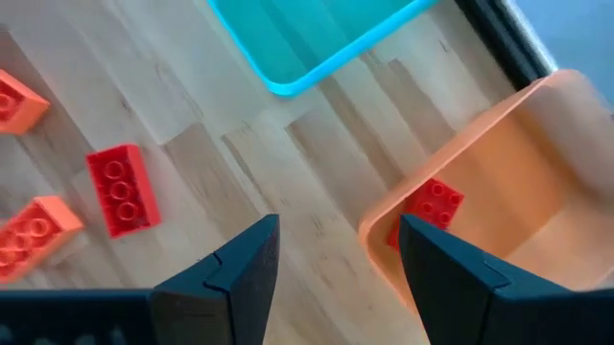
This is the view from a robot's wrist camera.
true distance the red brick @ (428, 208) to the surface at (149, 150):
22.7 centimetres
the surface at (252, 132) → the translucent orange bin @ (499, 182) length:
21.5 centimetres
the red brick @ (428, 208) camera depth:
24.1 centimetres
